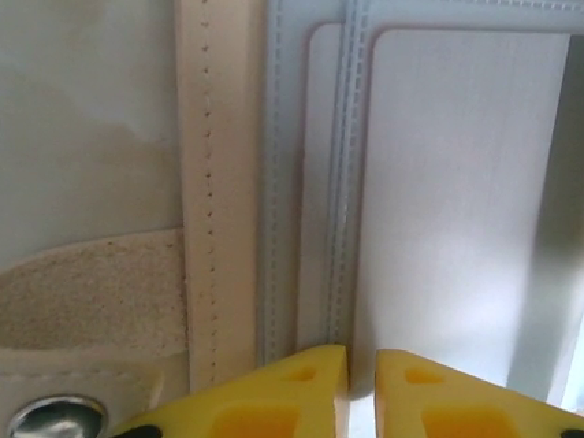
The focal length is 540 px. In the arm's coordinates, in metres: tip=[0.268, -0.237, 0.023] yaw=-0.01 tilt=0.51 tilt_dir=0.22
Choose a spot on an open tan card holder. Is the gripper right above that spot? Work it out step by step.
Open tan card holder: pixel (222, 118)
Going straight down, the gripper lands at: (358, 371)
Gap right in the image ≈ -0.019 m
Gap up in the image ≈ 0.046 m
Image right, in the arm's axes = (cos(yaw), sin(yaw)) = (cos(-0.01), sin(-0.01)) = (1.000, -0.010)
Image up, in the arm's axes = (-sin(yaw), cos(yaw)) = (0.010, 1.000)
Move = gap right * image right + gap up * image up = -0.019 * (1.000, -0.010) + 0.046 * (0.010, 1.000) = (-0.019, 0.046) m
Goal = tip + move = (0.268, -0.237) + (-0.019, 0.046) = (0.249, -0.191) m
Length of the move = sqrt((-0.019)^2 + 0.046^2) = 0.050 m
Lined up (within 0.02 m)? 0.050 >= 0.02, so no
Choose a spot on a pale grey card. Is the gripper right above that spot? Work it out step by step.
Pale grey card: pixel (461, 215)
Going straight down, the gripper lands at: (358, 371)
Gap right in the image ≈ 0.019 m
Gap up in the image ≈ 0.027 m
Image right, in the arm's axes = (cos(yaw), sin(yaw)) = (cos(-0.01), sin(-0.01)) = (1.000, -0.010)
Image up, in the arm's axes = (-sin(yaw), cos(yaw)) = (0.010, 1.000)
Move = gap right * image right + gap up * image up = 0.019 * (1.000, -0.010) + 0.027 * (0.010, 1.000) = (0.019, 0.027) m
Goal = tip + move = (0.268, -0.237) + (0.019, 0.027) = (0.287, -0.210) m
Length of the move = sqrt(0.019^2 + 0.027^2) = 0.033 m
Lined up (within 0.02 m)? 0.033 >= 0.02, so no
